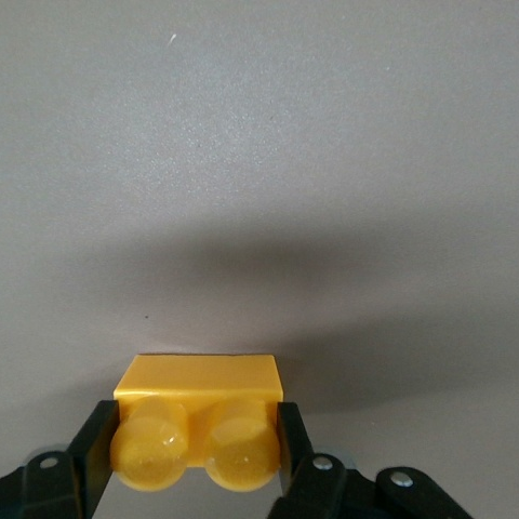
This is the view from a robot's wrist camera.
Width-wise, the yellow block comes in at 53 mm.
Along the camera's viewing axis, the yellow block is 154 mm out.
